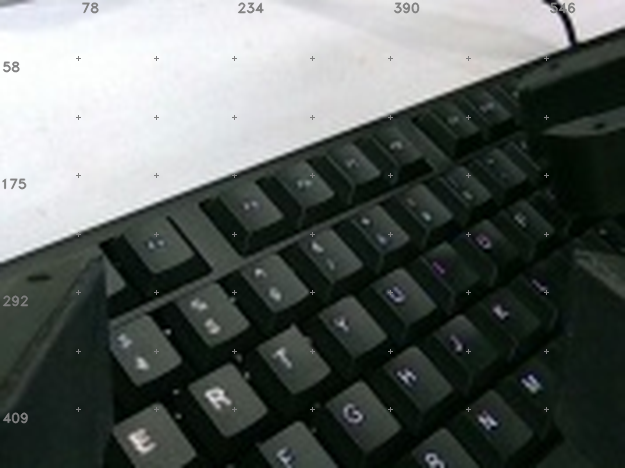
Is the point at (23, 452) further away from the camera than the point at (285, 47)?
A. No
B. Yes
A. No
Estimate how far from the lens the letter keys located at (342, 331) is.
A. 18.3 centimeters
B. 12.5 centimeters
A. 18.3 centimeters
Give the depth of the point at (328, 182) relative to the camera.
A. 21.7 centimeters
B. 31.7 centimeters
A. 21.7 centimeters
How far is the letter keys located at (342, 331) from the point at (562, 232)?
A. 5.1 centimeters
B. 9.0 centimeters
B. 9.0 centimeters
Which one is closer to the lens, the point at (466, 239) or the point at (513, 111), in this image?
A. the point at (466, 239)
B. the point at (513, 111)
A. the point at (466, 239)
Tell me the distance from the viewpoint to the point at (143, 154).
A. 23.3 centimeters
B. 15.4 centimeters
A. 23.3 centimeters
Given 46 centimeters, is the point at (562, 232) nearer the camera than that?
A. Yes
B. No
A. Yes
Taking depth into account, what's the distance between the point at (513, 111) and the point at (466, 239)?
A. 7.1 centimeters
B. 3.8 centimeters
A. 7.1 centimeters
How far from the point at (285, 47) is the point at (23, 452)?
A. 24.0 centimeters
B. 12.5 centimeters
A. 24.0 centimeters
